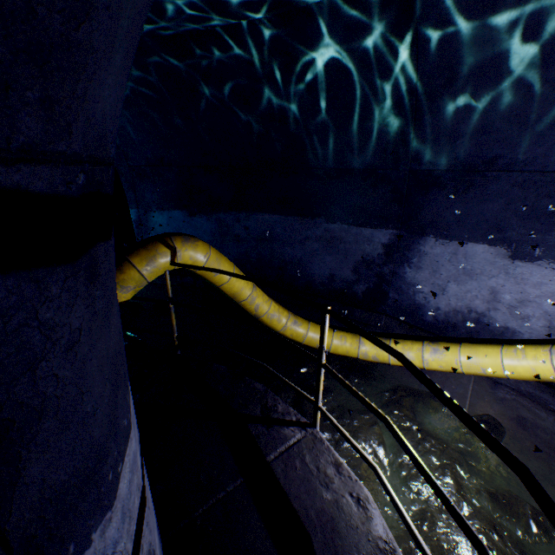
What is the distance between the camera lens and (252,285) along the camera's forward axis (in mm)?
4152

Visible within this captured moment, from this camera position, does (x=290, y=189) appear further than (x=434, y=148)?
Yes

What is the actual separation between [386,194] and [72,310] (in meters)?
4.72

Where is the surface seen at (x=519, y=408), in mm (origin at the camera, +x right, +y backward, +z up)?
(3109, -3572, -1680)

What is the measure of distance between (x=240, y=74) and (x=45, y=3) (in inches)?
180

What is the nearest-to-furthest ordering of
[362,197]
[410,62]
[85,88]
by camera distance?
[85,88]
[410,62]
[362,197]

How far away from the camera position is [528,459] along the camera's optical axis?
3.16 meters

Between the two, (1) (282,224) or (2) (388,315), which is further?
(1) (282,224)

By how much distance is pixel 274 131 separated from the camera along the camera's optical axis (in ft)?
15.8

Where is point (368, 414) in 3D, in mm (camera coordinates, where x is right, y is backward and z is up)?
(1189, -3605, -1786)

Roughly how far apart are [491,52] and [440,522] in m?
4.47

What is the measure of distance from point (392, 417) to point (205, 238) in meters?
5.04

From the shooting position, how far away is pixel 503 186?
11.3ft

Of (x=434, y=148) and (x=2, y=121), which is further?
(x=434, y=148)

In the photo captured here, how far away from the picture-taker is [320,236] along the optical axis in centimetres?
545

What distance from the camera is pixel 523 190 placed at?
331 cm

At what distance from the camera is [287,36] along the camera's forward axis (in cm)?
338

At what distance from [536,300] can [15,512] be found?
4.76 metres

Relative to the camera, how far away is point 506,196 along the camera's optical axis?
344 centimetres

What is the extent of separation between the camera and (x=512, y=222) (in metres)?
3.48

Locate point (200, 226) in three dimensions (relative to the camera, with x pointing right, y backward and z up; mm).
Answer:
(-1757, -6352, 1161)

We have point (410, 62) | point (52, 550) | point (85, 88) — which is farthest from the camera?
point (410, 62)

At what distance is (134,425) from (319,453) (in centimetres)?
168
